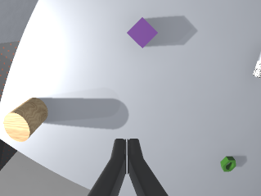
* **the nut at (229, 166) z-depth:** 12.5 inches
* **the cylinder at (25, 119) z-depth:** 9.1 inches
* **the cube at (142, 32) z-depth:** 9.0 inches
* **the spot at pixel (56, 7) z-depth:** 9.6 inches
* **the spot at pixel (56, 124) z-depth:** 11.8 inches
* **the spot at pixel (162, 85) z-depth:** 10.9 inches
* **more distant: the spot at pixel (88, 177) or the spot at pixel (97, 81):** The spot at pixel (88, 177)
